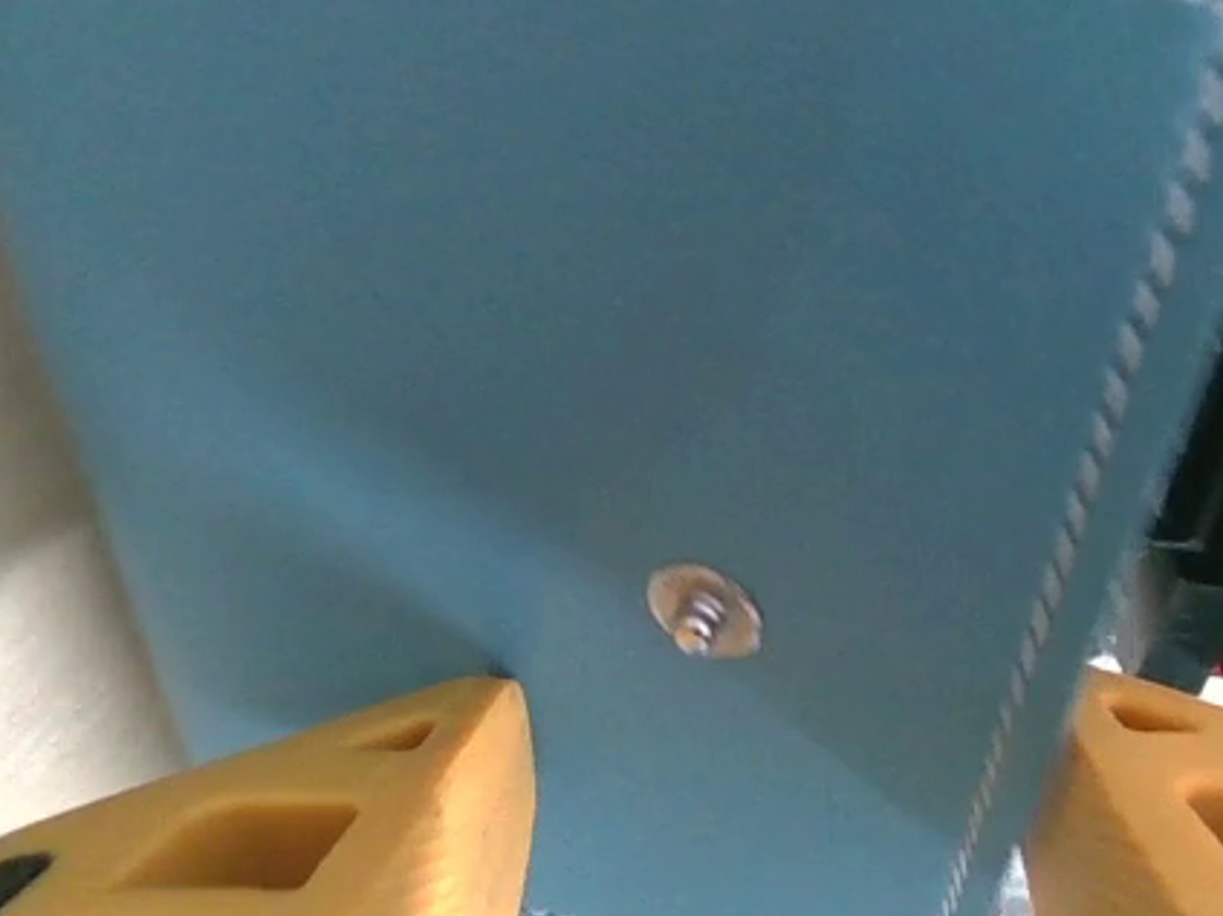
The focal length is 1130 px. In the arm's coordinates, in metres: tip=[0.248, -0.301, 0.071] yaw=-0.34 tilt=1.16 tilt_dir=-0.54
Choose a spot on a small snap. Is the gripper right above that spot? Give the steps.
Small snap: pixel (704, 611)
Going straight down, the gripper lands at: (761, 715)
Offset right in the image ~ -0.005 m
Offset up in the image ~ 0.018 m
Image right, in the arm's axes = (cos(yaw), sin(yaw)) = (cos(-0.34), sin(-0.34)) = (0.943, -0.333)
Image up, in the arm's axes = (-sin(yaw), cos(yaw)) = (0.333, 0.943)
Move = offset right * image right + offset up * image up = -0.005 * (0.943, -0.333) + 0.018 * (0.333, 0.943) = (0.001, 0.019) m
Target = tip + move = (0.248, -0.301) + (0.001, 0.019) = (0.249, -0.282) m
Distance to move = sqrt(0.001**2 + 0.019**2) = 0.019 m
Lined up (within 0.02 m)? 0.019 < 0.02, so yes
